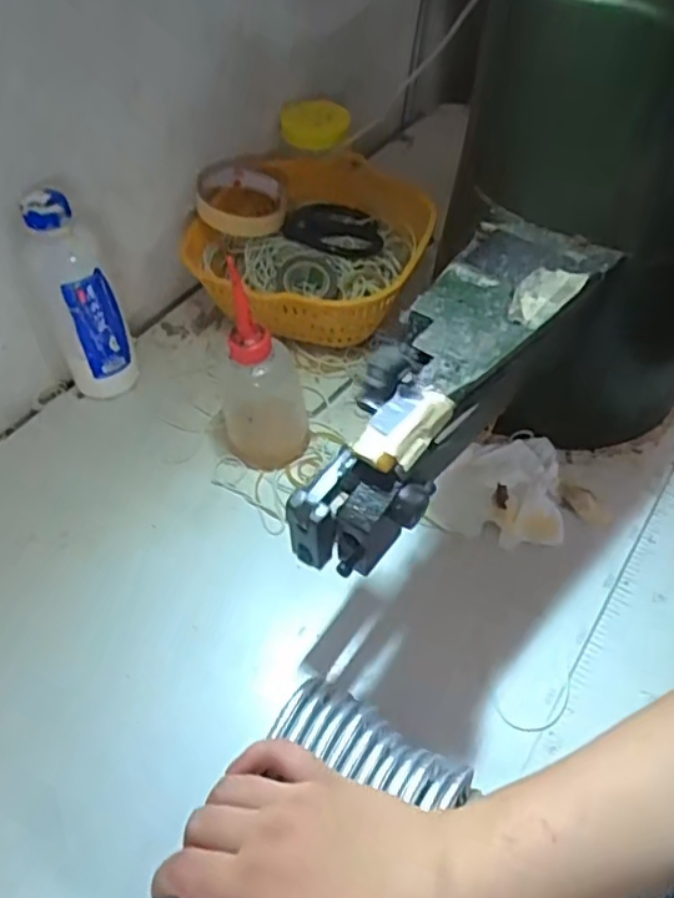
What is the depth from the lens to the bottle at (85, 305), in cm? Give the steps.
Edge pixels: (31, 190), (119, 394)
True span parallel to the image plane ≈ 17.7 cm
Span in the image = √((119 − 31)² + (394 − 190)²) = 222 px
Focal length ≈ 690 px
Distance = focal length × true span ÷ span in the image = 690 × 17.7 ÷ 222 = 55.0 cm
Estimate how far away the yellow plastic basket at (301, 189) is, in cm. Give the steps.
Edge pixels: (180, 244), (430, 244)
True span parallel to the image plane ≈ 23.6 cm
Span in the image = 430 − 180 = 250 px
Distance = focal length × true span ÷ span in the image = 690 × 23.6 ÷ 250 = 65.1 cm
